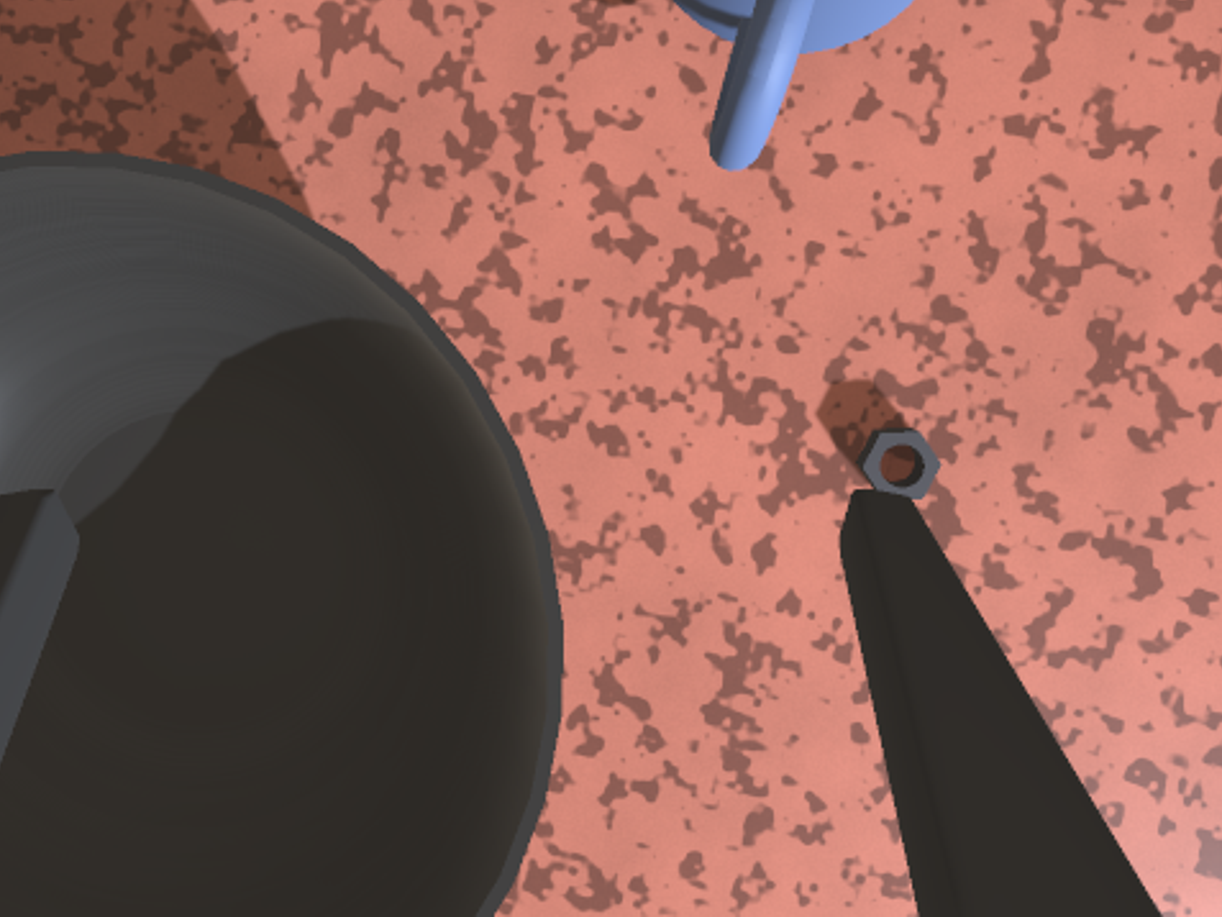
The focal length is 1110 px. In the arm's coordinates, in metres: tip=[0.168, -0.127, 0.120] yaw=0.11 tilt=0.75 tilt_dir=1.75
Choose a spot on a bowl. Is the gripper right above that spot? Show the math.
Bowl: at (224, 505)
Spot straight below the gripper: (562, 377)
Gap right in the picture ≈ -0.085 m
Gap up in the picture ≈ -0.033 m
Picture right, in the arm's axes = (cos(yaw), sin(yaw)) = (cos(0.11), sin(0.11)) = (0.994, 0.110)
Picture up, in the arm's axes = (-sin(yaw), cos(yaw)) = (-0.110, 0.994)
Move = gap right × picture right + gap up × picture up = -0.085 × (0.994, 0.110) + (-0.033) × (-0.110, 0.994) = (-0.081, -0.042) m
Goal = tip + move = (0.168, -0.127) + (-0.081, -0.042) = (0.087, -0.169) m
Length of the move = √((-0.081)² + (-0.042)²) = 0.091 m
Lined up (within 0.02 m)? 0.091 ≥ 0.02, so no
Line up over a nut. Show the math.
Nut: at (920, 470)
Spot straight below the gripper: (562, 377)
Gap right in the picture ≈ 0.086 m
Gap up in the picture ≈ -0.022 m
Picture right, in the arm's axes = (cos(yaw), sin(yaw)) = (cos(0.11), sin(0.11)) = (0.994, 0.110)
Picture up, in the arm's axes = (-sin(yaw), cos(yaw)) = (-0.110, 0.994)
Move = gap right × picture right + gap up × picture up = 0.086 × (0.994, 0.110) + (-0.022) × (-0.110, 0.994) = (0.088, -0.012) m
Goal = tip + move = (0.168, -0.127) + (0.088, -0.012) = (0.256, -0.139) m
Length of the move = √(0.088² + (-0.012)²) = 0.089 m
Lined up before moving (within 0.02 m)? 0.089 ≥ 0.02, so no
